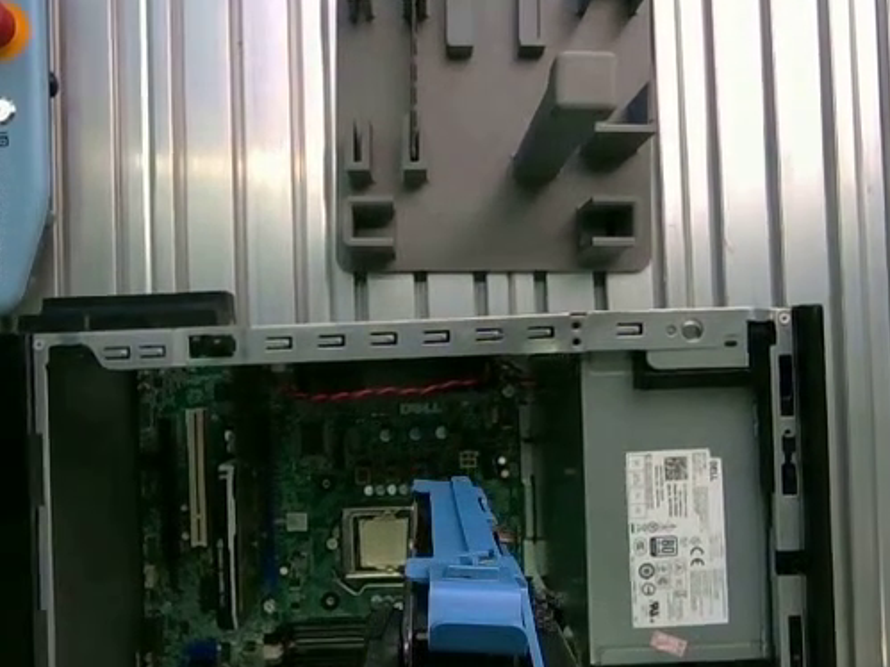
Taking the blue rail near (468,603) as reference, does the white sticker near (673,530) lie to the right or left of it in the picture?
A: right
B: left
A
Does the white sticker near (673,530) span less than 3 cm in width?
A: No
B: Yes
A
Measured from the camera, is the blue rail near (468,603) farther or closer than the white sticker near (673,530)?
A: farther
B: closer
B
